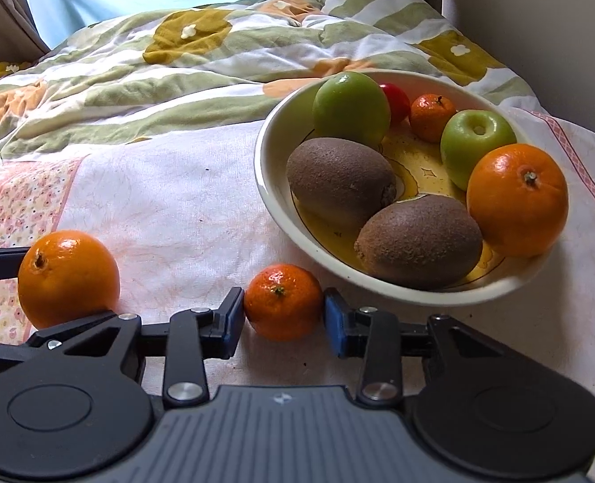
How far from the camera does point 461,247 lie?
5.43 inches

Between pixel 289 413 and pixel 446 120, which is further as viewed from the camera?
pixel 446 120

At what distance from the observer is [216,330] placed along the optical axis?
3.95 inches

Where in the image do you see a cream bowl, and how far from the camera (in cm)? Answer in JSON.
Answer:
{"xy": [276, 144], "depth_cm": 20.5}

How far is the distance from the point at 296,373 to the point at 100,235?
0.161 metres

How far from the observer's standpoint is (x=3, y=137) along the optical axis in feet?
1.999

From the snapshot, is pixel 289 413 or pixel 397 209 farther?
pixel 397 209

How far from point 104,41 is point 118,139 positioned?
55.3cm

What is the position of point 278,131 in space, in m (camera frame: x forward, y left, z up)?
(0.208, 0.012, 0.072)

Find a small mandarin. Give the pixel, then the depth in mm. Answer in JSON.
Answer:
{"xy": [282, 301], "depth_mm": 127}

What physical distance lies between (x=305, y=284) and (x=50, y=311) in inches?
4.76

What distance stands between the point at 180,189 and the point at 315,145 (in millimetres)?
103

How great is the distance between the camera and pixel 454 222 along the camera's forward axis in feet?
0.461

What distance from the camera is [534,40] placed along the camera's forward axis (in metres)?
0.632

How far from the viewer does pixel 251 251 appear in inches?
7.61

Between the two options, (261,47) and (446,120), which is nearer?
(446,120)

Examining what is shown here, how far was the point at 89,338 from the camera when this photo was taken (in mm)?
74

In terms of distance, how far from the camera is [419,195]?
206 mm

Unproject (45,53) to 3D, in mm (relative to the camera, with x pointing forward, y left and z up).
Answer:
(949, 1096, 801)
